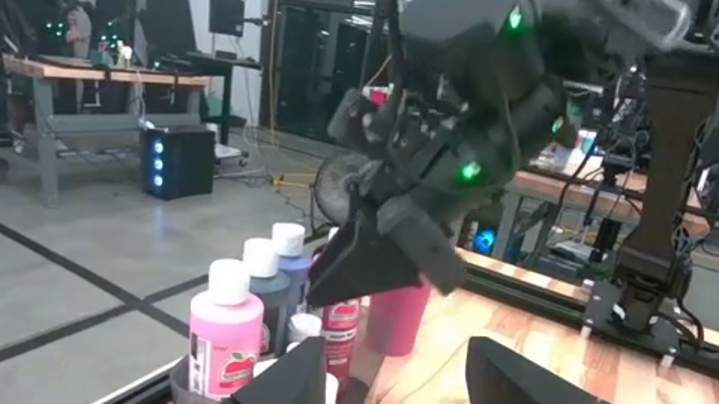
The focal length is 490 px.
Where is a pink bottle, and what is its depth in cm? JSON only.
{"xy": [227, 308], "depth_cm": 32.4}
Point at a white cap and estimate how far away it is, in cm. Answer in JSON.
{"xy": [260, 257], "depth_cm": 37.2}
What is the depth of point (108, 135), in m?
3.311
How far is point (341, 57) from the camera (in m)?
4.790
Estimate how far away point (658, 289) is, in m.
0.656
